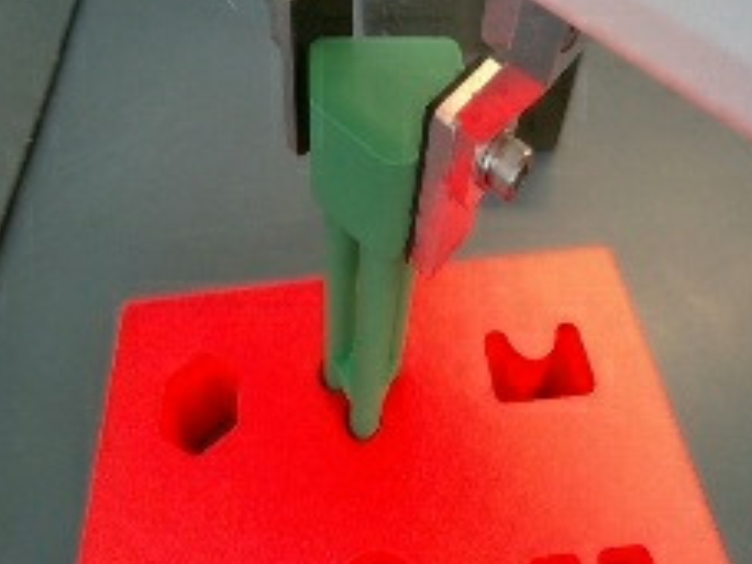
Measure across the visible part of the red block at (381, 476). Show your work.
Actual span ≈ 22.3 cm
Endpoints: (97, 476), (694, 476)
Span in pixels = 694 − 97 = 597 px
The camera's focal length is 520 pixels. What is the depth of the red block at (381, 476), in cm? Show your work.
Distance = focal length × actual span / span in pixels = 520 × 22.3 / 597 = 19.4 cm
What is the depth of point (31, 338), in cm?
28.7
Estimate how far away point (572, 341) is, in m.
0.22
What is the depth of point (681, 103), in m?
0.36
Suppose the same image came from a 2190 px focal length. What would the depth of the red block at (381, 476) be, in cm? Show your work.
Distance = focal length × actual span / span in pixels = 2190 × 22.3 / 597 = 81.8 cm
